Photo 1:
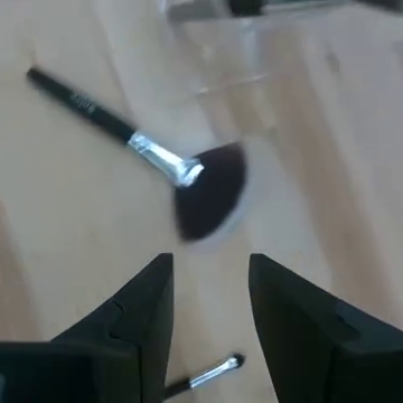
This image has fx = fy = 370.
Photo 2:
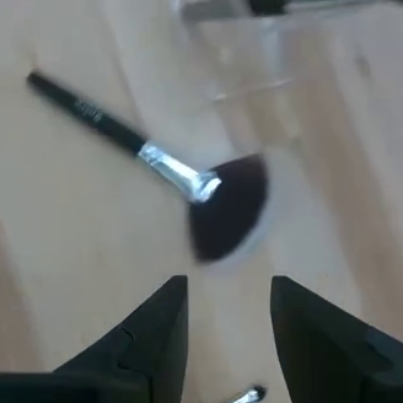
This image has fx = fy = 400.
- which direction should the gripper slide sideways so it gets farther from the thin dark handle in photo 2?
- Right.
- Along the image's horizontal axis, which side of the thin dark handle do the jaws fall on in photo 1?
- Right.
